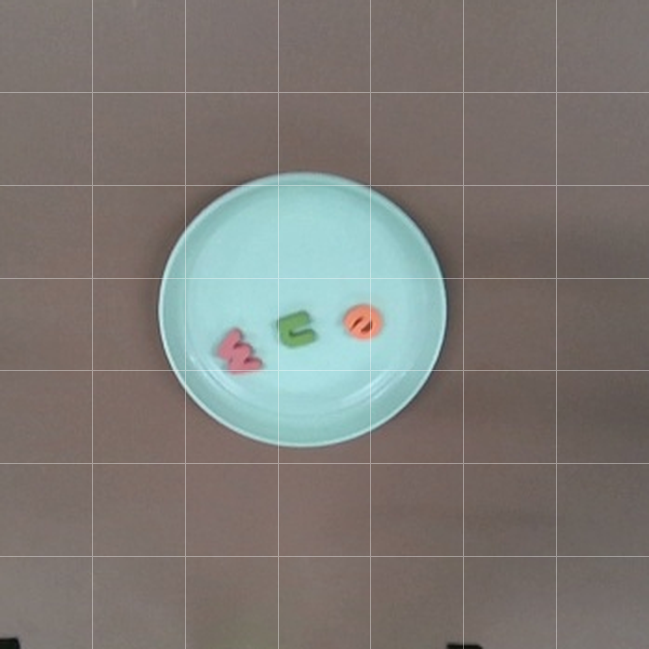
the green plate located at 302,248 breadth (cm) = 19.9
